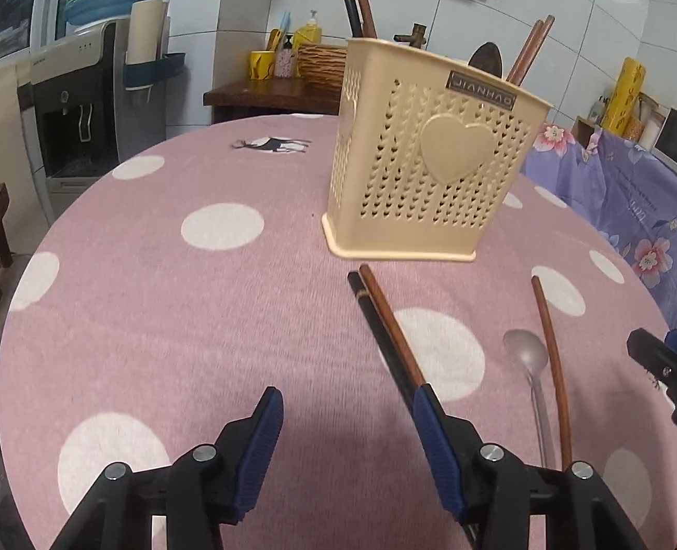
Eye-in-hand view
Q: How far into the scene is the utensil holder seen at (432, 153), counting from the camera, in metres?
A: 0.188
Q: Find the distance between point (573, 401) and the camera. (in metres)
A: 0.168
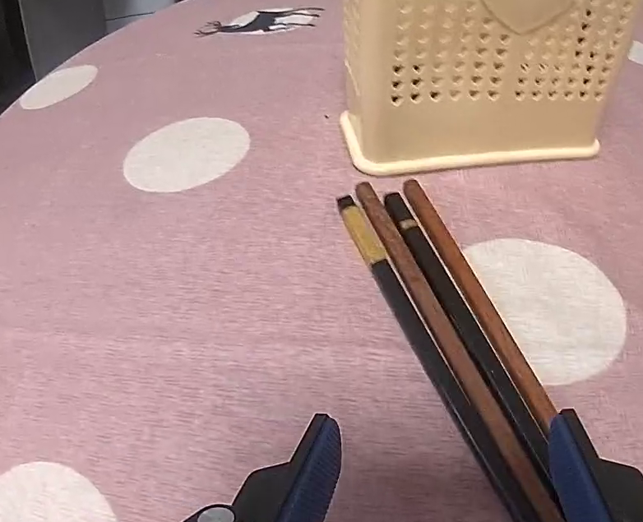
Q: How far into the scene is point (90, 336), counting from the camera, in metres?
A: 0.179
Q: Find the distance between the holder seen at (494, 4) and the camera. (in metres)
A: 0.172
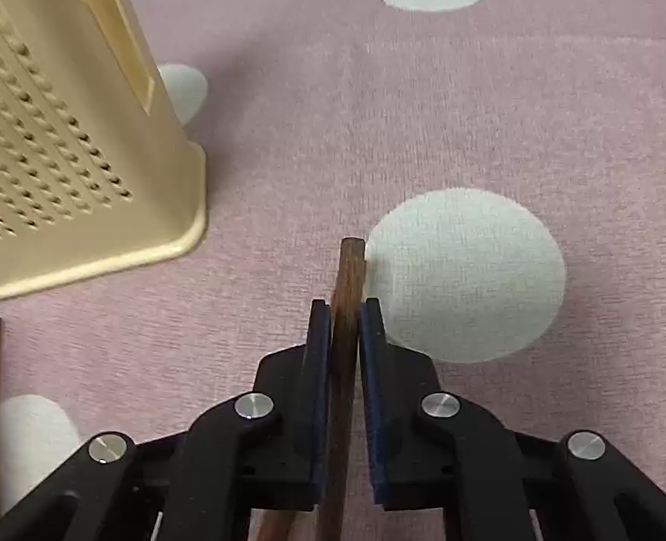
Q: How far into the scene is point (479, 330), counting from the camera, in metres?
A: 0.147
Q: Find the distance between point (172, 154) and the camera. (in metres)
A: 0.168
